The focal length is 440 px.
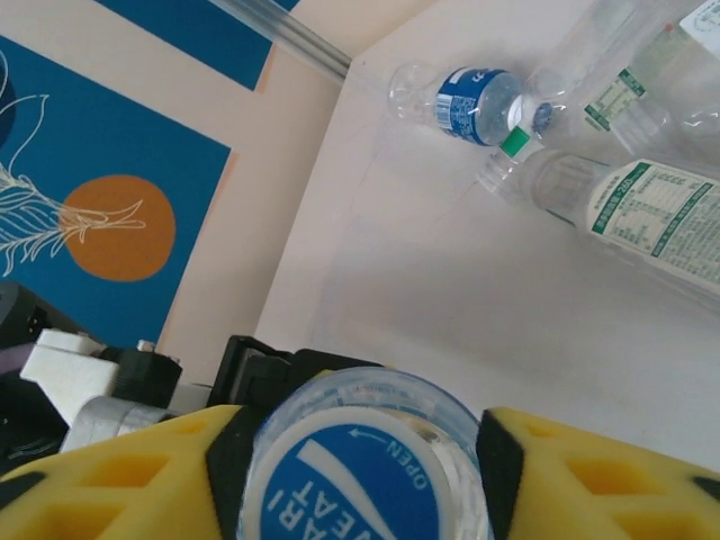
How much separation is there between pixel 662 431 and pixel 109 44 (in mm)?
784

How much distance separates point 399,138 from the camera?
546mm

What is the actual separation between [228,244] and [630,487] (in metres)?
0.731

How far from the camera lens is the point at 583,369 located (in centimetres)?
26.5

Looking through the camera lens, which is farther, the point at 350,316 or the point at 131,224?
the point at 131,224

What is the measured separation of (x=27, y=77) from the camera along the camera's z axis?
59.5 cm

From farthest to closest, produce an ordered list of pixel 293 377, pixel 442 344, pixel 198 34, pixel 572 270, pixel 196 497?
pixel 198 34, pixel 442 344, pixel 572 270, pixel 293 377, pixel 196 497

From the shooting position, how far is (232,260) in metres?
0.749

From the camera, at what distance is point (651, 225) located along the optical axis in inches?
7.81

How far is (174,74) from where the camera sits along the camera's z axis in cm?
68.9

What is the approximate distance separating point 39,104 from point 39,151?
0.065 m

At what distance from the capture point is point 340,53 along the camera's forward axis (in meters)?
0.802

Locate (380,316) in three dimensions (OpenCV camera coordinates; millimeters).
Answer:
(24, 48, 454)

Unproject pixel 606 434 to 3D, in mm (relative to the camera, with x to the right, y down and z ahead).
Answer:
(138, 91, 242)

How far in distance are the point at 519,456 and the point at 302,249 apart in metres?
0.619

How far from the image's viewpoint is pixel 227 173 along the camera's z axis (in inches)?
29.13

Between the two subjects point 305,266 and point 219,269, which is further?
point 219,269
